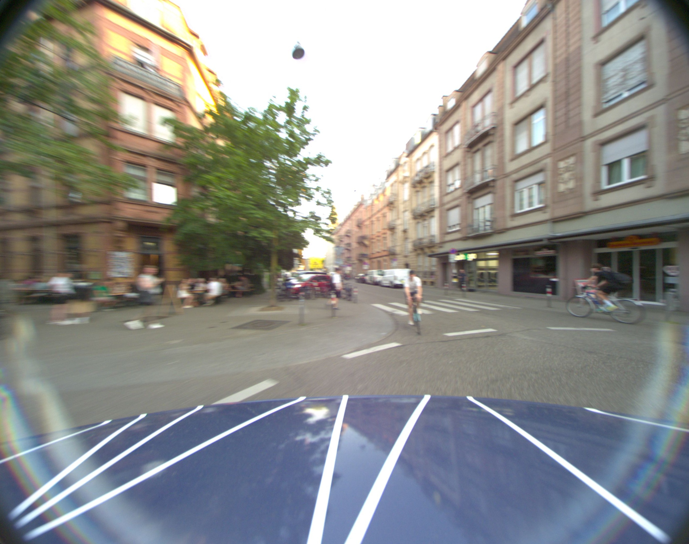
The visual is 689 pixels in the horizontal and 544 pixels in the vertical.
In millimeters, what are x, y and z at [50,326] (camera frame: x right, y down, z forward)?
(-9428, 1664, 7727)

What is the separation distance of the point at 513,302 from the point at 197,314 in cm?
1530

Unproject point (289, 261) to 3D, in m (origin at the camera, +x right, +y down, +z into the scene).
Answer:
(-4.30, -0.98, 18.44)

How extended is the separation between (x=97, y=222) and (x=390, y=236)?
98.5 ft

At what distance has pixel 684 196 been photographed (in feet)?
27.0

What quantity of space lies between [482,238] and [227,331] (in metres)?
17.6

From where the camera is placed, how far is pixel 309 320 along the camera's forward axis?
8.55 metres

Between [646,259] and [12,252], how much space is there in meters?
35.4

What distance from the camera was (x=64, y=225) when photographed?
42.8 feet

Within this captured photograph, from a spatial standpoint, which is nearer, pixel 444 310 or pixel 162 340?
pixel 162 340

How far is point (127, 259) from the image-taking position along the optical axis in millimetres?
13281

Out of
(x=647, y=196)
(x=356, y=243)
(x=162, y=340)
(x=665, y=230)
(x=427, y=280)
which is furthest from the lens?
(x=356, y=243)

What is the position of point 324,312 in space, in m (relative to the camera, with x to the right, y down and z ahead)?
(-0.89, 1.61, 10.34)

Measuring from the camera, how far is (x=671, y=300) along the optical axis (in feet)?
28.0

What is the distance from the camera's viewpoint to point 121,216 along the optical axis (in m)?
12.3

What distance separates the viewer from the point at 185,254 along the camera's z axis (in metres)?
15.1

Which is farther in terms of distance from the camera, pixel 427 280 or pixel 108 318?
pixel 427 280

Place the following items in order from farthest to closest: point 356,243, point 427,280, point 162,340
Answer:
point 356,243 > point 427,280 > point 162,340

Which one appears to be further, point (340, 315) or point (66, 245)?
point (66, 245)

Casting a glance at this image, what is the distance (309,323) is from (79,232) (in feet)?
47.3

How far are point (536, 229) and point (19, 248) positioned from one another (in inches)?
1176

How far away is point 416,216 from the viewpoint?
2652cm

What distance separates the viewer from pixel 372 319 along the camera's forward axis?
29.8ft
